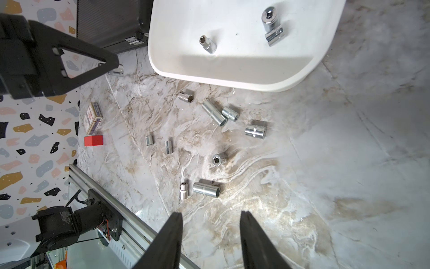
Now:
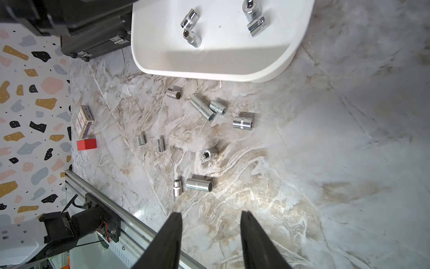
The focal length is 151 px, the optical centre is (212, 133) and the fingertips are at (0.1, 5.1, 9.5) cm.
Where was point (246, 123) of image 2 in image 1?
[259, 131]
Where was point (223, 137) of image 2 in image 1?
[233, 144]
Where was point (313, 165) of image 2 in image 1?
[326, 179]
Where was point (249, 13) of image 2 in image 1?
[267, 24]
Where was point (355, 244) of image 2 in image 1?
[367, 263]
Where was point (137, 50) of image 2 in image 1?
[153, 52]
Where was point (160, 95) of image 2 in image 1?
[171, 97]
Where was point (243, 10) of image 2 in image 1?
[261, 20]
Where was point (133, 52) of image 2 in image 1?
[149, 54]
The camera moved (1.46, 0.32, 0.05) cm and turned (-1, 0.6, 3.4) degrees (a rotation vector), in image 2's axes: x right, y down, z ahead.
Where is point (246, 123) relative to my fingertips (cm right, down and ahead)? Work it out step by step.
In image 1: (259, 131)
Lens distortion: small
Corrected for the turn = (259, 131) rotated by (1, -0.6, -3.4) degrees = (257, 126)
Disparity in x = 257 - 246 = 11 px
Pixels from centre = 257 - 212 = 45 px
Depth = (focal length * move right - pixels from centre * move ahead) / disparity = (151 * 1.46 - 45 * 0.05) / 11 = (220.46 - 2.25) / 11 = 218.21 / 11 = 19.8 cm
Right of the camera = (x - centre x) * depth / focal length = (246 - 212) * 19.8 / 151 = 4.5 cm
Down from the camera = (y - centre y) * depth / focal length = (123 - 133) * 19.8 / 151 = -1.3 cm
From the fingertips = (right, down, depth) - fingertips = (4.5, -1.3, 19.8) - (0.1, 5.1, 9.5) = (4.4, -6.4, 10.3) cm
Would the fingertips close on that exact spot? no
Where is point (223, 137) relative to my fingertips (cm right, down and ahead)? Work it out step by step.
In image 1: (233, 144)
Lens distortion: small
Corrected for the turn = (233, 144) rotated by (1, -0.6, -3.4) degrees = (232, 140)
Disparity in x = 232 - 223 = 9 px, too small to triangulate
Depth by eye ≈ 24.0 cm
Right of the camera = (x - centre x) * depth / focal length = (223 - 212) * 24.0 / 151 = 1.7 cm
Down from the camera = (y - centre y) * depth / focal length = (137 - 133) * 24.0 / 151 = 0.6 cm
From the fingertips = (right, down, depth) - fingertips = (1.7, 0.6, 24.0) - (0.1, 5.1, 9.5) = (1.6, -4.5, 14.5) cm
Would the fingertips close on that exact spot? no
